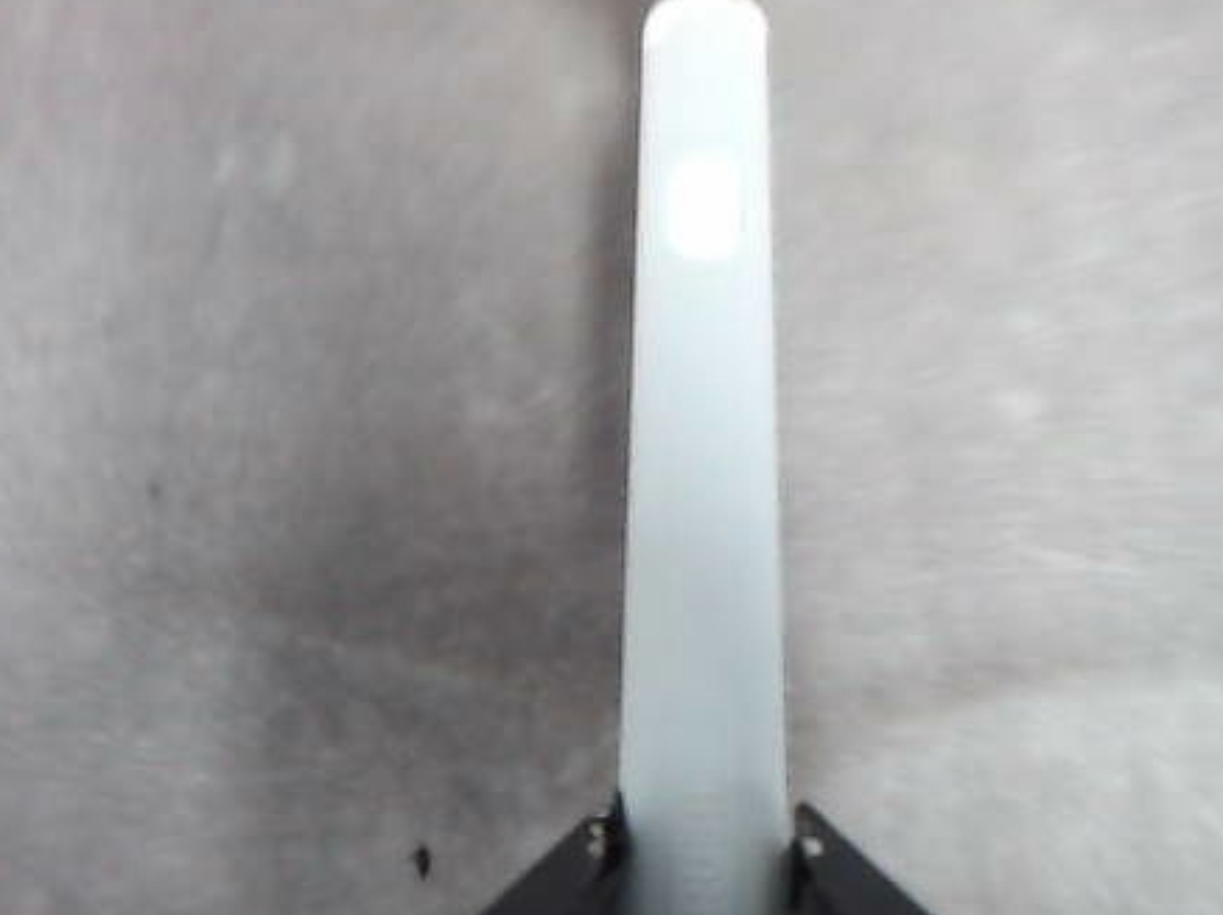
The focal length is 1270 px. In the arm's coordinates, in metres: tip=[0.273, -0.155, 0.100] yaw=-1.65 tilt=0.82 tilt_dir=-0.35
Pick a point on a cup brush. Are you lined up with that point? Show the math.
Cup brush: at (703, 563)
Going straight down, the gripper lands at: (703, 849)
Gap right in the picture ~ -0.006 m
Gap up in the picture ~ 0.023 m
Picture right, in the arm's axes = (cos(yaw), sin(yaw)) = (cos(-1.65), sin(-1.65)) = (-0.079, -0.997)
Picture up, in the arm's axes = (-sin(yaw), cos(yaw)) = (0.997, -0.079)
Move = gap right * picture right + gap up * picture up = -0.006 * (-0.079, -0.997) + 0.023 * (0.997, -0.079) = (0.023, 0.004) m
Target = tip + move = (0.273, -0.155) + (0.023, 0.004) = (0.296, -0.151) m
Length of the move = sqrt(0.023**2 + 0.004**2) = 0.023 m
Lined up (within 0.02 m)? 0.023 >= 0.02, so no
